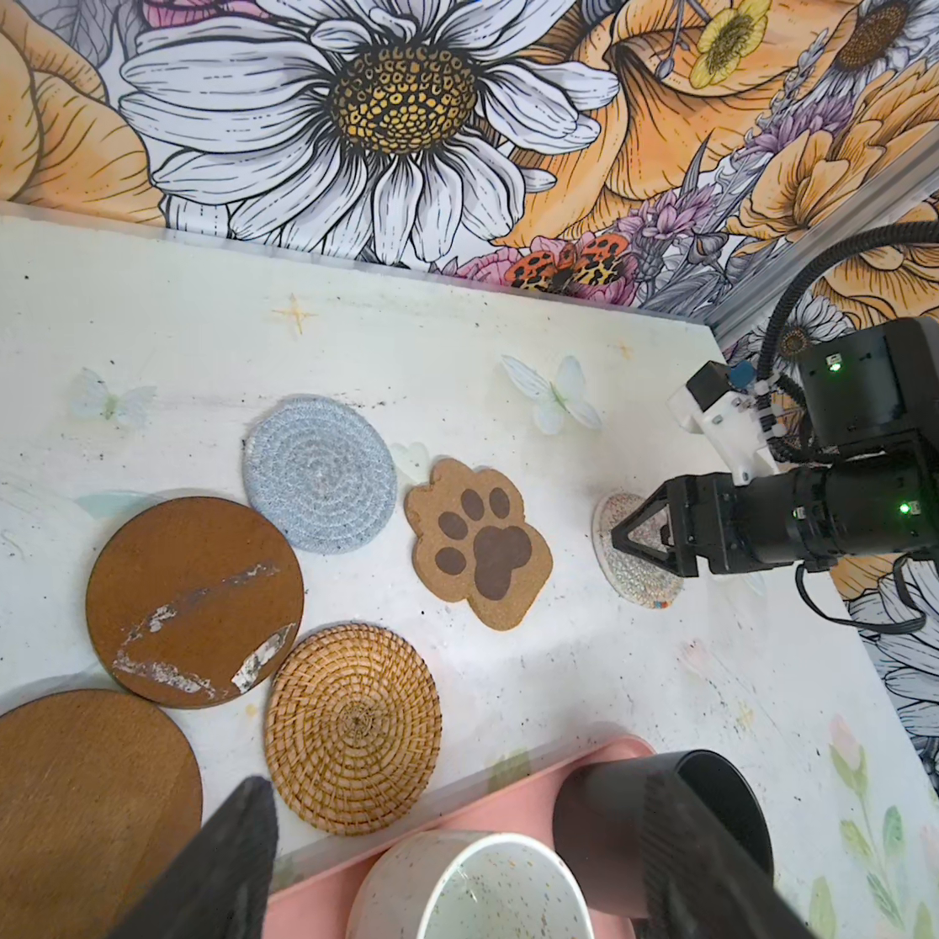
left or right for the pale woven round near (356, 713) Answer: For the pale woven round near (356, 713), it's left.
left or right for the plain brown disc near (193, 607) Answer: For the plain brown disc near (193, 607), it's left.
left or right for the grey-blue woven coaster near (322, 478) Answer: For the grey-blue woven coaster near (322, 478), it's left.
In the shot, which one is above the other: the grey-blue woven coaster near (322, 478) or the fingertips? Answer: In the shot, the grey-blue woven coaster near (322, 478) is above the fingertips.
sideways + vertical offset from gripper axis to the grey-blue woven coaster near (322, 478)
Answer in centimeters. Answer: In the gripper frame, pointing the fingers straight at the grey-blue woven coaster near (322, 478) calls for a shift of 8.9 cm left and 7.9 cm down.
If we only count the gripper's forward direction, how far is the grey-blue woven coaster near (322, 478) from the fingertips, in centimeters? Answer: Estimated 28.4 cm.
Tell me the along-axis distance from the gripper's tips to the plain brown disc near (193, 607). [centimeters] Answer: The plain brown disc near (193, 607) is 18.7 cm ahead.
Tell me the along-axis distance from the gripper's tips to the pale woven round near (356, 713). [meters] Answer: Around 0.181 m forward.
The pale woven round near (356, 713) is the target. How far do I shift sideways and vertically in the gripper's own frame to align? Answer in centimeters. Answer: To line the gripper up with the pale woven round near (356, 713) in its own frame, it should move 5.9 cm left and 17.3 cm down.
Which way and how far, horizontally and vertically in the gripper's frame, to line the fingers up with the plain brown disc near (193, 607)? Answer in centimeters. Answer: To line the gripper up with the plain brown disc near (193, 607) in its own frame, it should move 14.2 cm left and 10.4 cm down.
